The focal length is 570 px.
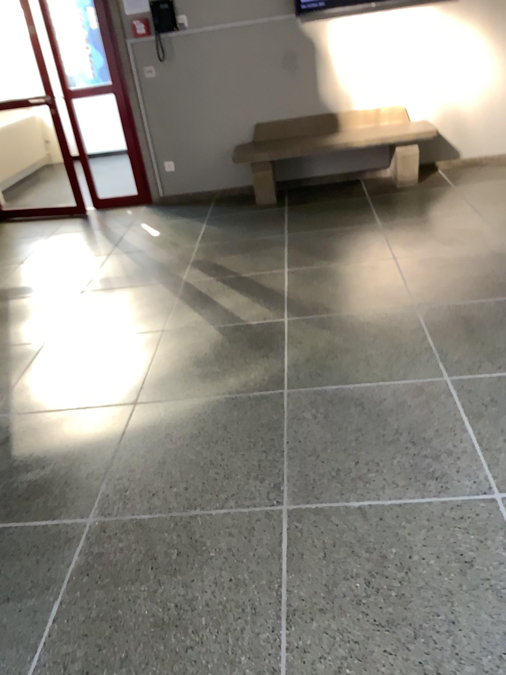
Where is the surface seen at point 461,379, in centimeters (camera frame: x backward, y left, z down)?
(-239, -87, 19)

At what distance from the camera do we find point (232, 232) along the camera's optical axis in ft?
14.7

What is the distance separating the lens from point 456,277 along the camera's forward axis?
324cm

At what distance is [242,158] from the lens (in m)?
4.87

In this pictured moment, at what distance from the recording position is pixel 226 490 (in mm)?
2023

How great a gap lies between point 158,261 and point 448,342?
7.46 ft

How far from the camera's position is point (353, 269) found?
3537 millimetres

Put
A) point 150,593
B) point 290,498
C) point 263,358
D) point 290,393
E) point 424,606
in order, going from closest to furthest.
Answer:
1. point 424,606
2. point 150,593
3. point 290,498
4. point 290,393
5. point 263,358

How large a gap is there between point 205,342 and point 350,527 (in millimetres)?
1419

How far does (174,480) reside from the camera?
211 centimetres

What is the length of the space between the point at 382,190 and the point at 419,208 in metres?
0.59

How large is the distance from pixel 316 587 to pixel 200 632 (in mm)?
346

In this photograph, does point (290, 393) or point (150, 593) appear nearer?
point (150, 593)

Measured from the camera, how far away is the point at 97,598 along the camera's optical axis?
171cm

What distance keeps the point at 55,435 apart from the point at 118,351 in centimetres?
69

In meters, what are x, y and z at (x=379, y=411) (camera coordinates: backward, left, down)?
(-2.30, -0.51, 0.31)

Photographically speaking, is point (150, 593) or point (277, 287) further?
point (277, 287)

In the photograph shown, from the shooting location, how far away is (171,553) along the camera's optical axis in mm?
1812

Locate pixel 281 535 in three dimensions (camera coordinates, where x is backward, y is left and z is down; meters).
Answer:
(-1.81, -0.09, 0.64)

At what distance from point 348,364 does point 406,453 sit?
0.64 metres

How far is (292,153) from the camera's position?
4.73 meters

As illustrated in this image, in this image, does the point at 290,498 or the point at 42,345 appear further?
the point at 42,345

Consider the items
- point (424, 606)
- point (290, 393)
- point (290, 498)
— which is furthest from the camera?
point (290, 393)
